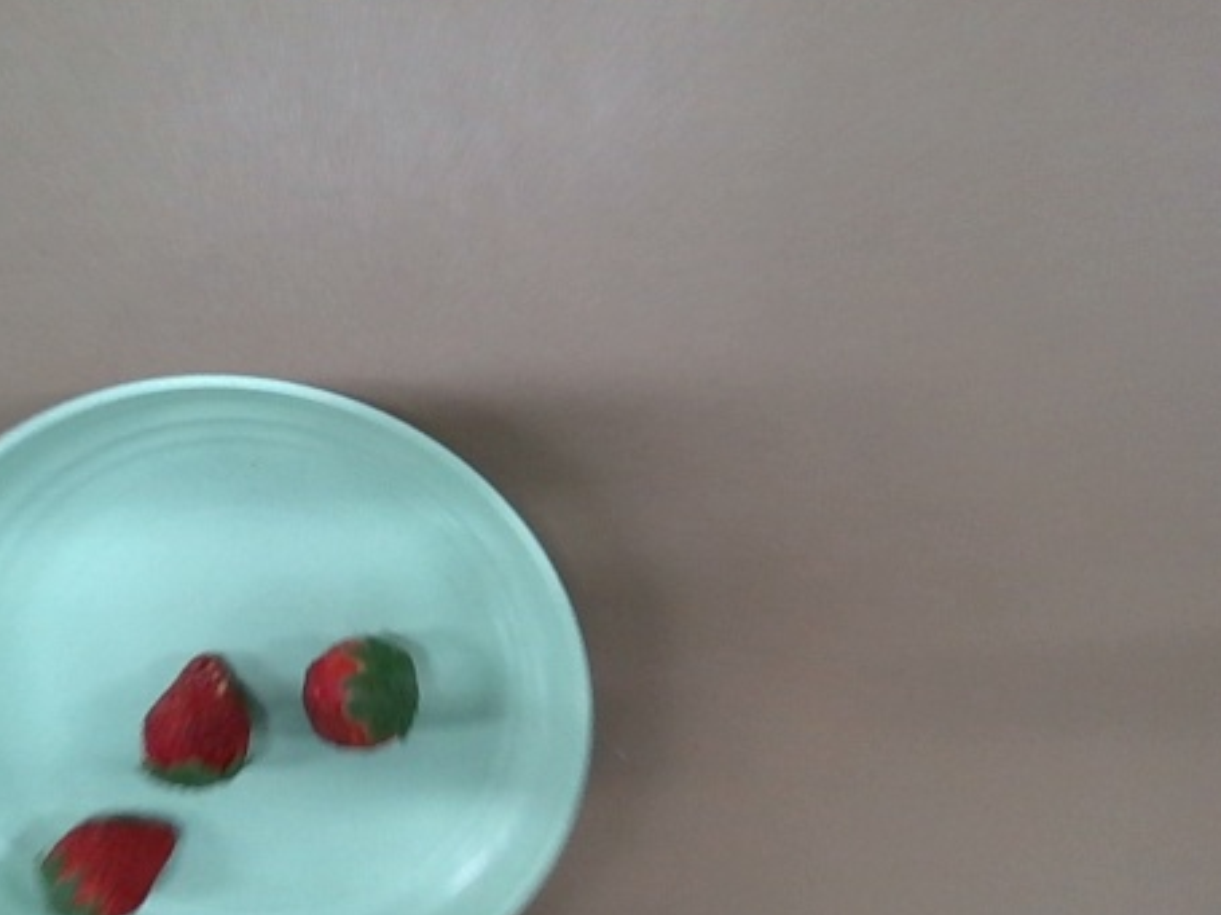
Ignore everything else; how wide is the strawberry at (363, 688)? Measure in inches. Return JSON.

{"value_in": 1.2}

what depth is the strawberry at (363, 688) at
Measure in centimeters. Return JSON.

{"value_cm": 28.0}

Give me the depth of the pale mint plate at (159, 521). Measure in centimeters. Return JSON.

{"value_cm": 29.0}

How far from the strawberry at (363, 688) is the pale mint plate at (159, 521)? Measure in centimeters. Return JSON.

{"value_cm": 7.4}

